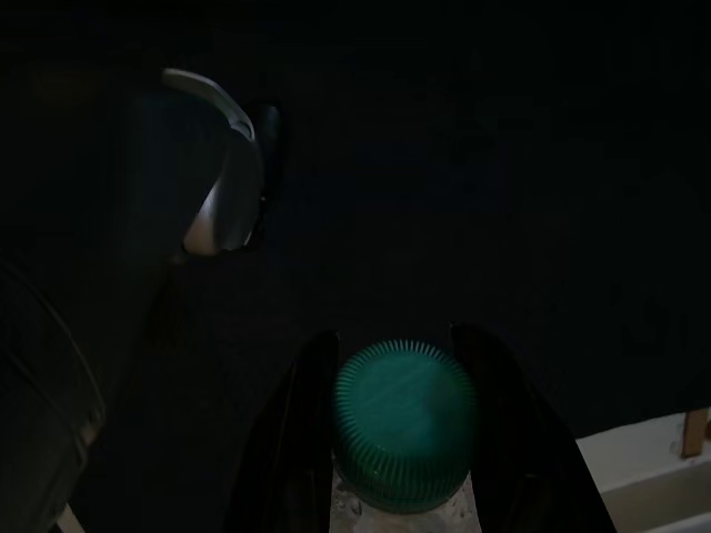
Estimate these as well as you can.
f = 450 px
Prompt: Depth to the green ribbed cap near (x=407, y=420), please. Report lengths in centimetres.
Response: The green ribbed cap near (x=407, y=420) sits about 7.8 cm away.

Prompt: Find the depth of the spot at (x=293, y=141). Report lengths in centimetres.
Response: It's about 53.5 cm away.

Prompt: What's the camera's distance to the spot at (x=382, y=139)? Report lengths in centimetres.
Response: The spot at (x=382, y=139) sits about 54.8 cm away.

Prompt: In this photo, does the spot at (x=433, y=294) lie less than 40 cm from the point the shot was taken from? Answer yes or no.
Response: No

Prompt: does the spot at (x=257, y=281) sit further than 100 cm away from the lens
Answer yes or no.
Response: No

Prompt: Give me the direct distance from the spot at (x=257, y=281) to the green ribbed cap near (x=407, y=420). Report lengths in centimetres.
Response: 51.2 cm or so.

